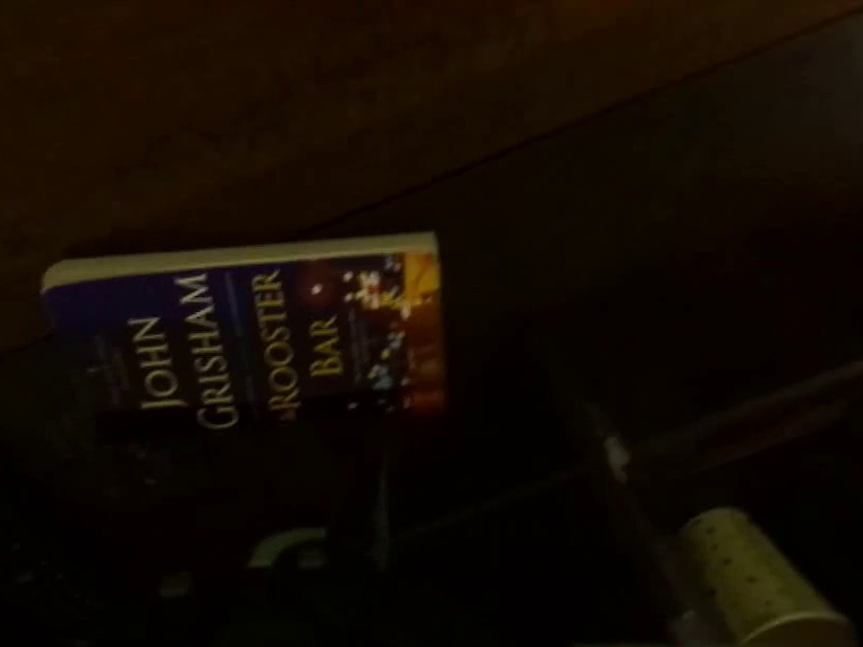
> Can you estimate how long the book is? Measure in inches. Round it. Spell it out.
Seven inches.
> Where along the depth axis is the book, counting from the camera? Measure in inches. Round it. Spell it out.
Sixteen inches.
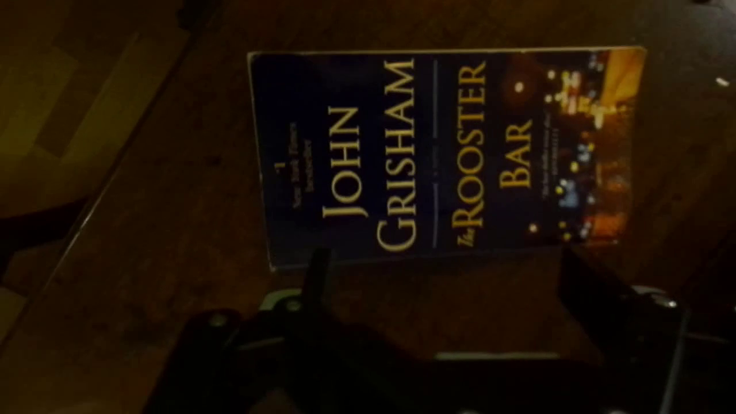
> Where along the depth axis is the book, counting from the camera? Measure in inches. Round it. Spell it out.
Eight inches.
